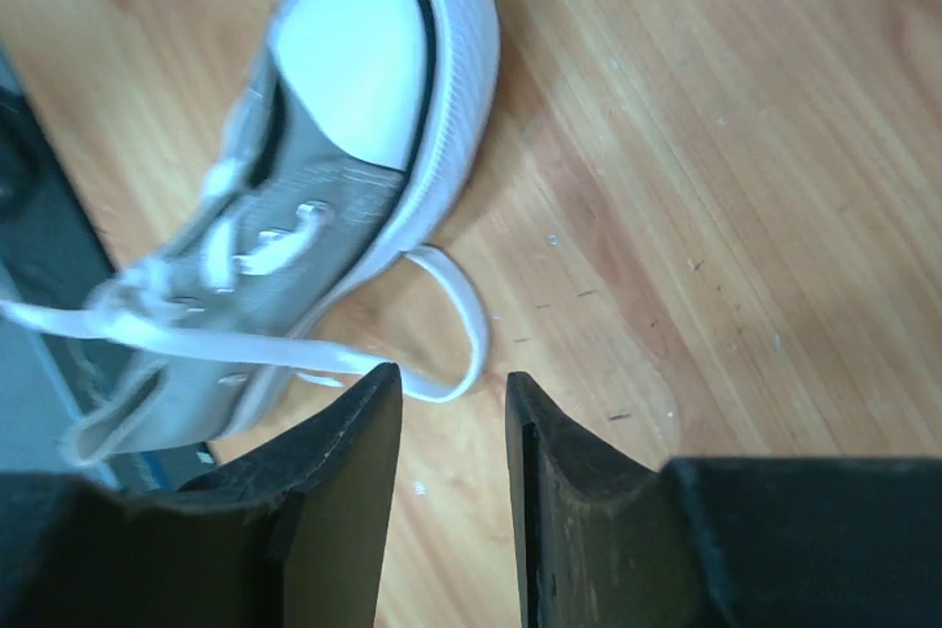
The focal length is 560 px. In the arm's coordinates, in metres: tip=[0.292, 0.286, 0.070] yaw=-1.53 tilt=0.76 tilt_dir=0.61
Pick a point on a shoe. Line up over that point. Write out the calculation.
Shoe: pixel (357, 118)
Going straight down, the gripper lands at: (535, 322)
Offset right in the picture ≈ -0.038 m
Offset up in the picture ≈ 0.069 m
Picture right, in the arm's axes = (cos(yaw), sin(yaw)) = (cos(-1.53), sin(-1.53)) = (0.041, -0.999)
Picture up, in the arm's axes = (-sin(yaw), cos(yaw)) = (0.999, 0.041)
Move = offset right × picture right + offset up × picture up = -0.038 × (0.041, -0.999) + 0.069 × (0.999, 0.041) = (0.067, 0.041) m
Goal = tip + move = (0.292, 0.286) + (0.067, 0.041) = (0.359, 0.327) m
Length of the move = √(0.067² + 0.041²) = 0.079 m
Lined up before the move (within 0.02 m)? 0.079 ≥ 0.02, so no
